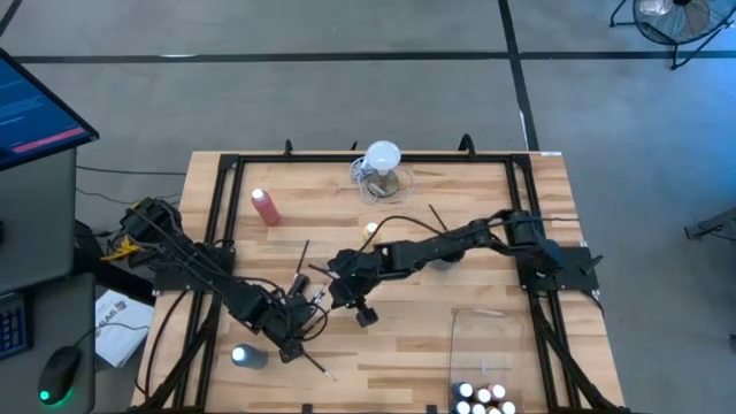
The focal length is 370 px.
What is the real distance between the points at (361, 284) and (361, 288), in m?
0.008
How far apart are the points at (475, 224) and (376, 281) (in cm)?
26.7
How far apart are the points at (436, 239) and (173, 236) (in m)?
0.50
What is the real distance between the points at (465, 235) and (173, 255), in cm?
53.9
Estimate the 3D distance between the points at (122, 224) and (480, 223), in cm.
66.7
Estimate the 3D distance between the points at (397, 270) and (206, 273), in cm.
37.9
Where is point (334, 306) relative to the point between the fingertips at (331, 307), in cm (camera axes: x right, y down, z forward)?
0.7, -0.7, -1.4
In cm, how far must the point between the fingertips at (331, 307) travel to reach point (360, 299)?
10.0
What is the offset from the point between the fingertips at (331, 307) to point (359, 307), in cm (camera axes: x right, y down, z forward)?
7.2, -1.9, -6.8
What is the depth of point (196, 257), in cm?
67.4
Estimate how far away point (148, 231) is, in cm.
67.2
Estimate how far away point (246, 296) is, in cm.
73.0
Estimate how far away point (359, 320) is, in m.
0.84
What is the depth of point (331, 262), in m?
0.90
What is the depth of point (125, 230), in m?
0.66
